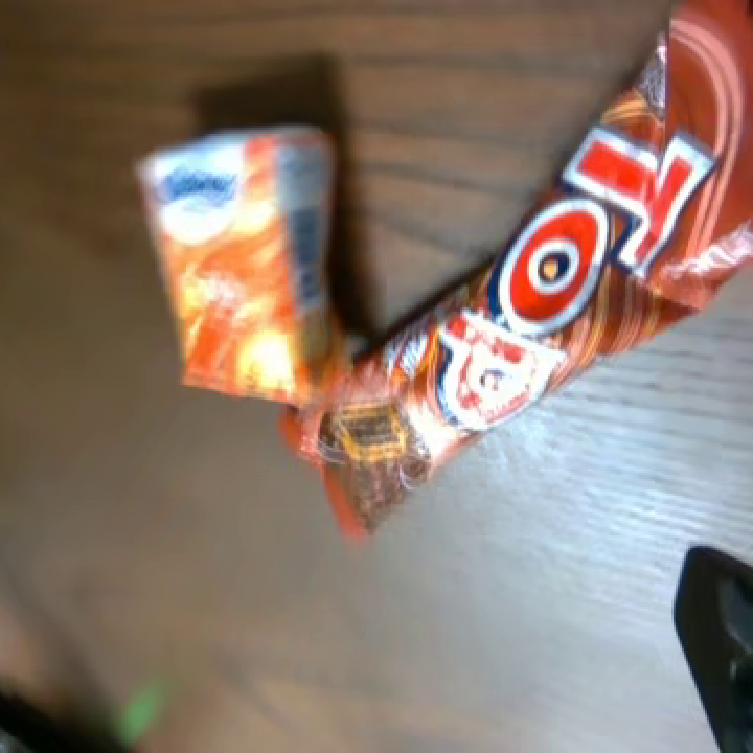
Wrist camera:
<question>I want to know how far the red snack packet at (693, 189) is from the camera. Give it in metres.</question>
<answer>0.132</answer>
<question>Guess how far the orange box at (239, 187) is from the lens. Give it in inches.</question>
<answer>7.1</answer>
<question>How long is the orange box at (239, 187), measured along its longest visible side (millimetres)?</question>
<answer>74</answer>
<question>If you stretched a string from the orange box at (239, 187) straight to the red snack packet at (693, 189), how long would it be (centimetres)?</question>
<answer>10.6</answer>
